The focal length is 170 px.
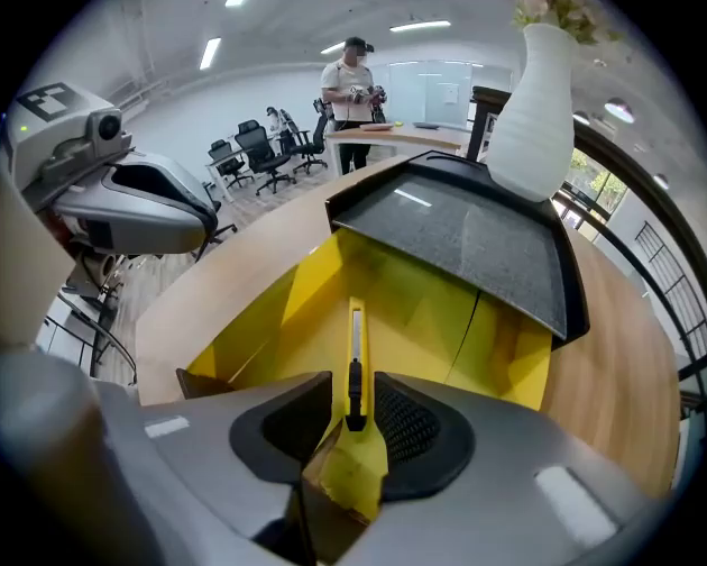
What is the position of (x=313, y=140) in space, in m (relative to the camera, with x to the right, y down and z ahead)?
(-0.729, -2.613, 2.571)

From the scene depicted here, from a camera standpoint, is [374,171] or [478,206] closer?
[478,206]

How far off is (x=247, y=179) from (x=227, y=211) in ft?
5.16

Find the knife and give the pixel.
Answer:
(356, 356)

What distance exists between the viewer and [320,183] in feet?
7.76

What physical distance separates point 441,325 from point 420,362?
0.04m

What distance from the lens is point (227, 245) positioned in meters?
0.25

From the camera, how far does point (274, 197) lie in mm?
2229

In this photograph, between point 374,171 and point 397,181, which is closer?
point 397,181

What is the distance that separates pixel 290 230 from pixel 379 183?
156 millimetres

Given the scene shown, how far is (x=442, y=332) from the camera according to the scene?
14.6 cm

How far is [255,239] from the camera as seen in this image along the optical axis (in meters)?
0.25

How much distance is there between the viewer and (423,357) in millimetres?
136

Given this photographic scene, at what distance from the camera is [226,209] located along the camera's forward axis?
2.24 meters

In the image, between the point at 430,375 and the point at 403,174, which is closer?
the point at 430,375

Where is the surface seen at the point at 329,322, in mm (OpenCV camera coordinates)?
(-24, 40, 166)

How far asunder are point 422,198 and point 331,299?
0.480 feet

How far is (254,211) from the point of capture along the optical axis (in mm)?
2028
